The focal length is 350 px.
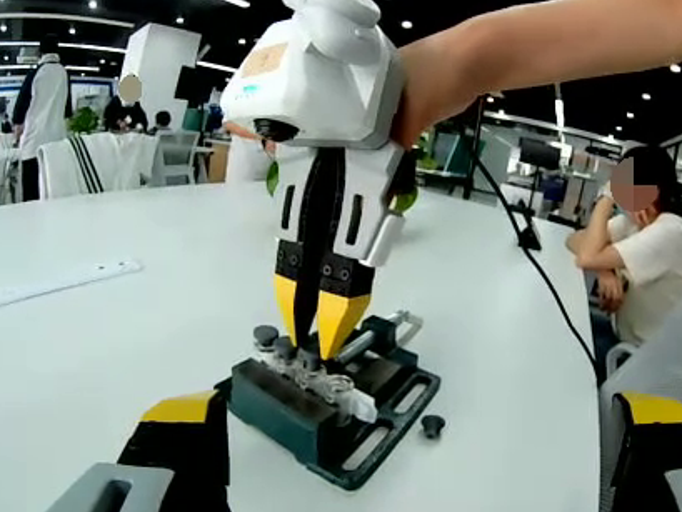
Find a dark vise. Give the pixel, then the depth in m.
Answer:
(305, 417), 0.201 m

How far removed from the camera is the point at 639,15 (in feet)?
0.39

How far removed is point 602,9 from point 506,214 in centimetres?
148.3

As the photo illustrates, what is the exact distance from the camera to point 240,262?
1.801 ft

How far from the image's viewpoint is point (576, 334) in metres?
0.42

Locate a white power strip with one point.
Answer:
[50,286]

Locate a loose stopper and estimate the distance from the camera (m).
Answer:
(434, 427), 0.238 m

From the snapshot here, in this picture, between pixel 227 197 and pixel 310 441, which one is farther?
pixel 227 197

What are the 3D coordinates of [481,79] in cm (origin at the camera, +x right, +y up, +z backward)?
(7.7, 10.4, -17.6)

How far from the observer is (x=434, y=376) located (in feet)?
1.01

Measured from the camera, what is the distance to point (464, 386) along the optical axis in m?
0.31

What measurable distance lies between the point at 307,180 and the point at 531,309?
1.477 ft

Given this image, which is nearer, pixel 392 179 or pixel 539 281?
pixel 392 179

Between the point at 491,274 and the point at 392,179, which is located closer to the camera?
the point at 392,179

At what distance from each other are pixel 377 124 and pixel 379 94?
1.5 centimetres

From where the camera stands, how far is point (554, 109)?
4786 mm

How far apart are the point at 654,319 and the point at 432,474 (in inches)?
36.64

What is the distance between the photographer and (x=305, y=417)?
201 mm

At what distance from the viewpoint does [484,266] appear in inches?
27.14

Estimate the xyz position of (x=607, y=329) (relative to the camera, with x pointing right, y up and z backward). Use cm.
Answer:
(79.2, -23.3, -83.2)
